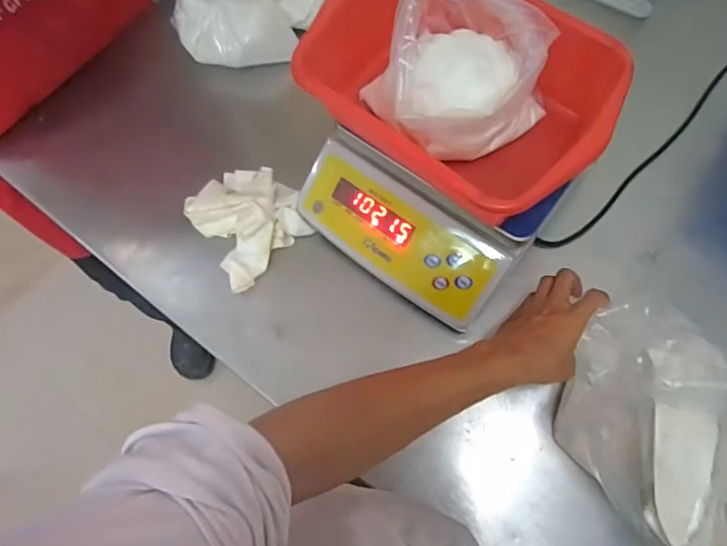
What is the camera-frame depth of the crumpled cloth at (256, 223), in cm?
61.5
